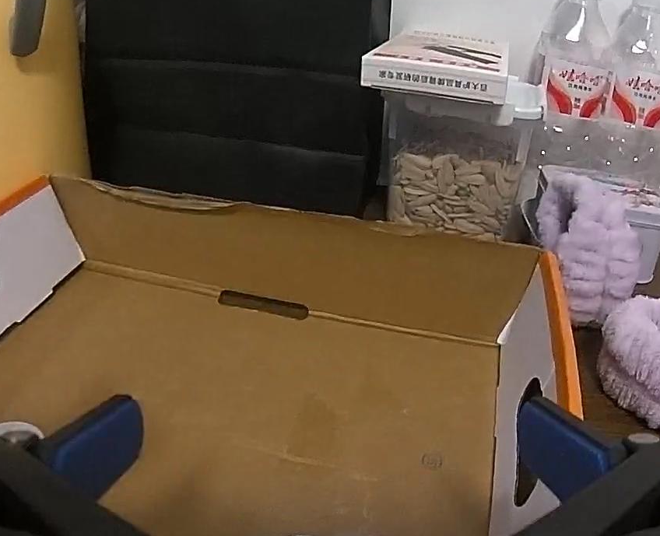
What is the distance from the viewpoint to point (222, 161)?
1.538 feet

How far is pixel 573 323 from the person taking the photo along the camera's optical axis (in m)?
0.35

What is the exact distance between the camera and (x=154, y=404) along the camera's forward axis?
0.29 m

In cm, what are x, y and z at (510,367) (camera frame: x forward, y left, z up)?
(29.7, -9.6, -5.3)

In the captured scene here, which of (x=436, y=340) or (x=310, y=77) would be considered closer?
(x=436, y=340)

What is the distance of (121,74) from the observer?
45.3cm

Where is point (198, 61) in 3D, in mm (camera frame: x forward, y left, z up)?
(438, 106, 167)

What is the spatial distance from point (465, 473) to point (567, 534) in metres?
0.21

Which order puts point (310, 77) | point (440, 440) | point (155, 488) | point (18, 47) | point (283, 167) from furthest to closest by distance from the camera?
point (283, 167) > point (310, 77) > point (18, 47) > point (440, 440) > point (155, 488)

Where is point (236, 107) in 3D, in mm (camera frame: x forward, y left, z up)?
(446, 75, 128)

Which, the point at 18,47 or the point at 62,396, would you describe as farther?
the point at 18,47

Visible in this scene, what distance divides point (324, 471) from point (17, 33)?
0.31 metres

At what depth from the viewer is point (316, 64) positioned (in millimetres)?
412

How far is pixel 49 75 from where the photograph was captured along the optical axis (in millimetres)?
344

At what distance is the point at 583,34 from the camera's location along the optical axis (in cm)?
42.7

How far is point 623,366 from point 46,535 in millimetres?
296

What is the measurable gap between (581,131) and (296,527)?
15.29 inches

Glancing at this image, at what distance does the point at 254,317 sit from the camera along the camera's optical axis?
0.35 meters

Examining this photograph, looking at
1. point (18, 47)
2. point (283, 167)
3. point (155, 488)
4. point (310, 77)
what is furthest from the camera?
point (283, 167)

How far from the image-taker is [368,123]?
426 millimetres

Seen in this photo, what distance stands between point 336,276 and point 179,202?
106 millimetres

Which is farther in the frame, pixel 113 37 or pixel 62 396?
pixel 113 37

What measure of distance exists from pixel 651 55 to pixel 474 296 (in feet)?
0.96
